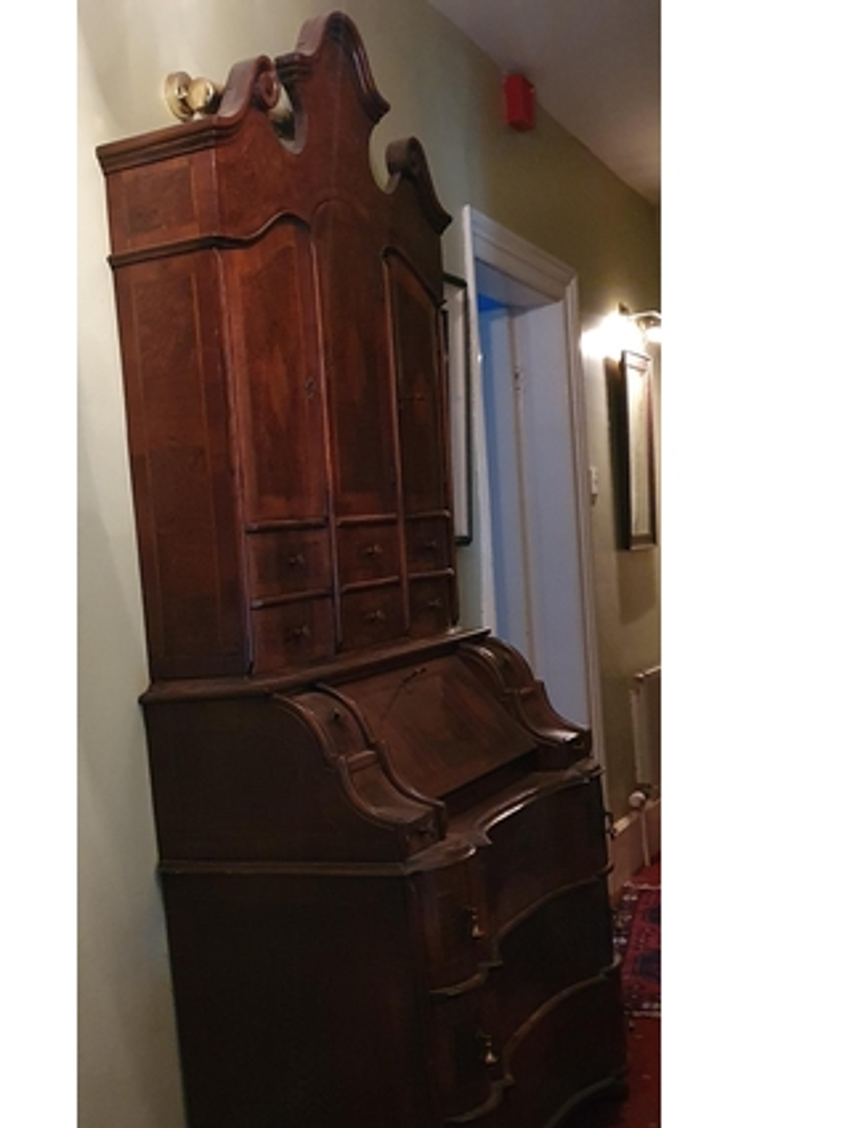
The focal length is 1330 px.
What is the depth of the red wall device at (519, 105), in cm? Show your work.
Edge pixels: (517, 72), (522, 132)
True size ≈ 17.6 cm
Size in the image = √((522 - 517)² + (132 - 72)²) = 60 px
Depth = focal length × true size / size in the image = 1330 × 17.6 / 60 = 390.1 cm
